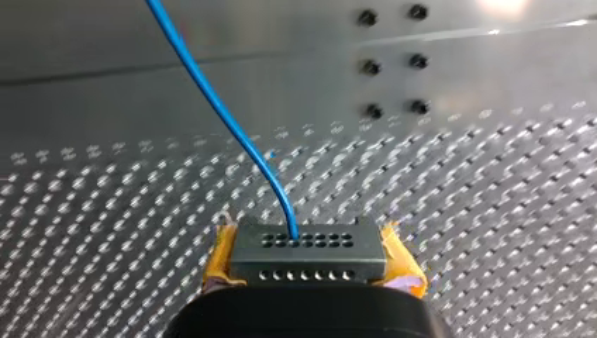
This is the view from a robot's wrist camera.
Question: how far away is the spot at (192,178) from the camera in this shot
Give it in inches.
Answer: Depth: 12.6 in.

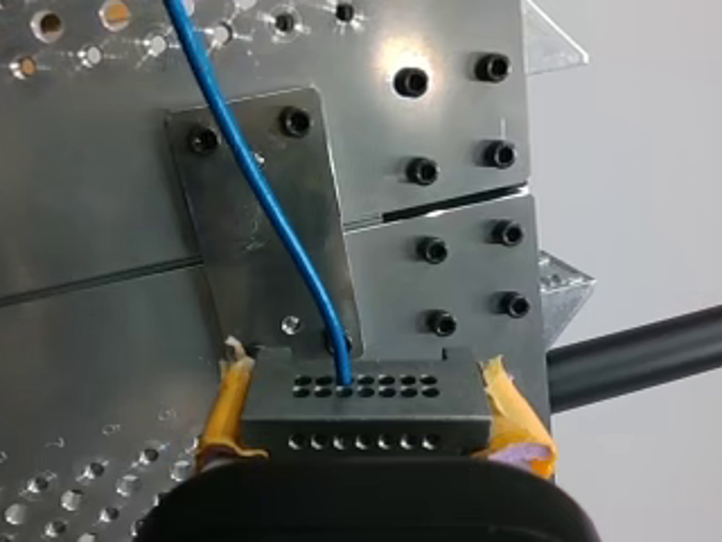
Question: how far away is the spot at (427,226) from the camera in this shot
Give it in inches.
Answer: Depth: 9.9 in.

